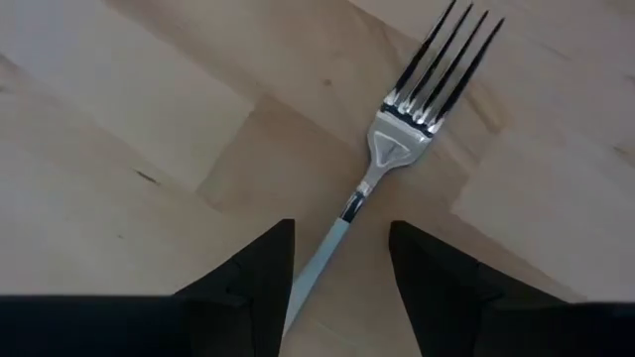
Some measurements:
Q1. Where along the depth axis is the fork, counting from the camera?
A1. 11.1cm or so.

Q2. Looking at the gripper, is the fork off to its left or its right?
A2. Should be right.

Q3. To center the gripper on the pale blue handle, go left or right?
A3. Left!

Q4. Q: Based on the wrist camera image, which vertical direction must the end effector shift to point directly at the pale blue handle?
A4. Nudge it down.

